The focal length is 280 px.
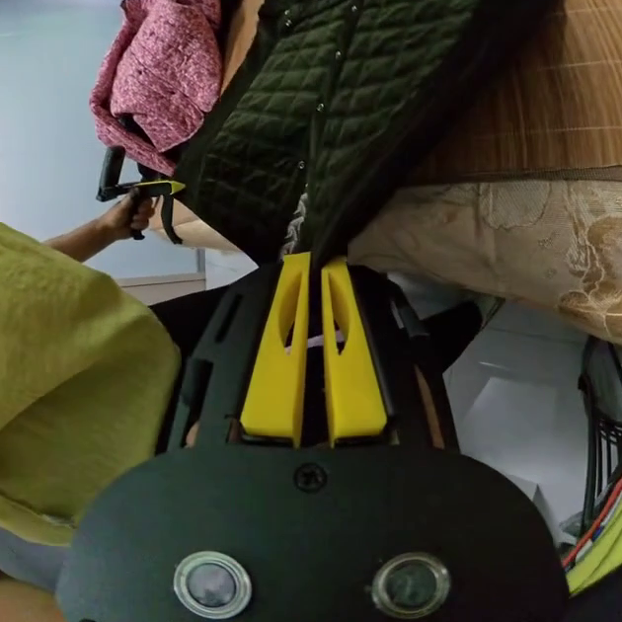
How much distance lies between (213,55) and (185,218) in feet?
1.916

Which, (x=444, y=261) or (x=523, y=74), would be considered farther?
(x=444, y=261)

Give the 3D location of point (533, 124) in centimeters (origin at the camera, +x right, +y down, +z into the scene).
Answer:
(20.7, -16.3, 16.3)

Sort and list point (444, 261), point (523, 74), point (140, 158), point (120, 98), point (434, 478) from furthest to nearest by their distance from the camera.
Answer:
point (140, 158) → point (120, 98) → point (444, 261) → point (523, 74) → point (434, 478)

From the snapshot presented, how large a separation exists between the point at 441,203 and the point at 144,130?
40.20 inches

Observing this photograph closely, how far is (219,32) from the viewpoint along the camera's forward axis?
554 millimetres

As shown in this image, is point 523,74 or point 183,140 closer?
point 523,74

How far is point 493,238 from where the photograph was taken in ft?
0.755

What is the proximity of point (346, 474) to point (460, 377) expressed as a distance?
101.8cm

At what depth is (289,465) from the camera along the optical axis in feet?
0.172

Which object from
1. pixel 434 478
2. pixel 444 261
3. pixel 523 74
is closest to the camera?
pixel 434 478

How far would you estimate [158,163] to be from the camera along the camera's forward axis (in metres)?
0.882

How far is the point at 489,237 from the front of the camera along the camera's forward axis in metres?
0.233

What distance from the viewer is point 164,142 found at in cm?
80.0

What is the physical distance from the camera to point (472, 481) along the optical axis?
0.157 feet

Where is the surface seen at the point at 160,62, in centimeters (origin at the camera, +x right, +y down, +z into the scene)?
(-46.0, -70.5, 52.5)

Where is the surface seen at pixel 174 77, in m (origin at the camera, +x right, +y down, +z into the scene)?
(-0.427, -0.681, 0.578)

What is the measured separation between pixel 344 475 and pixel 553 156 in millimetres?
285

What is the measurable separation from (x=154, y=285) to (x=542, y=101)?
2.565m

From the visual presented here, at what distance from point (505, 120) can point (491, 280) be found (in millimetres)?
179

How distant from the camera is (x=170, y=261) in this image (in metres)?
2.266

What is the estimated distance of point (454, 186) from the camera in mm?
240
